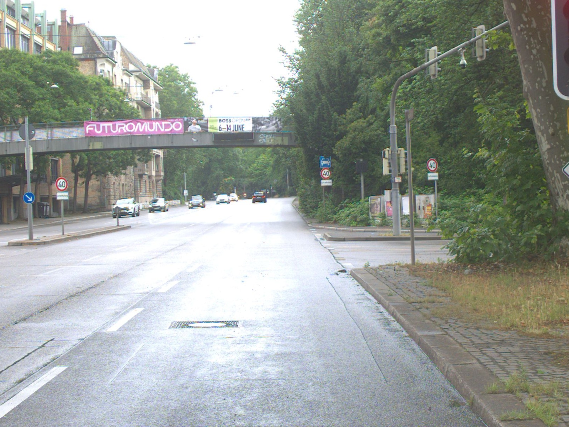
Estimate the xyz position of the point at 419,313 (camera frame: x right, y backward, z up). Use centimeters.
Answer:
(162, -1466, -119)

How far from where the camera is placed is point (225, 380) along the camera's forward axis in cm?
1017

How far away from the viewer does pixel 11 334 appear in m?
14.1

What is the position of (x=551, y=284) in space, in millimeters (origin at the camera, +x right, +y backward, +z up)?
(4032, -18491, -1058)

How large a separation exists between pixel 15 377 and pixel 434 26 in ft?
192

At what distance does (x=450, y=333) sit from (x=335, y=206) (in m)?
50.8

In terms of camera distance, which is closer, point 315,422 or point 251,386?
point 315,422

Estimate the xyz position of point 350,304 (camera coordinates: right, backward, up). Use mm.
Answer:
(916, -17019, -1267)

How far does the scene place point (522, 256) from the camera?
2165cm

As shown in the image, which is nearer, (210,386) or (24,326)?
(210,386)

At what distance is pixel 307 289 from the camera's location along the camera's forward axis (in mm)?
20370

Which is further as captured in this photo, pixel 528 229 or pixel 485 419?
pixel 528 229

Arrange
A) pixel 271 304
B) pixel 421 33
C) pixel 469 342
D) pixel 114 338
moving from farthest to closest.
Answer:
pixel 421 33
pixel 271 304
pixel 114 338
pixel 469 342

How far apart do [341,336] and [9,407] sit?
5152mm

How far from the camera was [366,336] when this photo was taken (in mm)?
13150

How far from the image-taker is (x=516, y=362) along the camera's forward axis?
33.6 feet

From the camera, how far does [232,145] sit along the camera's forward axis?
250ft

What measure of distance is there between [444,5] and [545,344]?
149 feet

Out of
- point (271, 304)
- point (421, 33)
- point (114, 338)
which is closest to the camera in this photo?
point (114, 338)

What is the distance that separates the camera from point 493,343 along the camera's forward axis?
11.4 meters

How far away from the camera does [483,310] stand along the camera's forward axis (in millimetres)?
14043

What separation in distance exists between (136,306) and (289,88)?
55.0 metres

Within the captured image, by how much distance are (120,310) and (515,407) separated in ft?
30.9
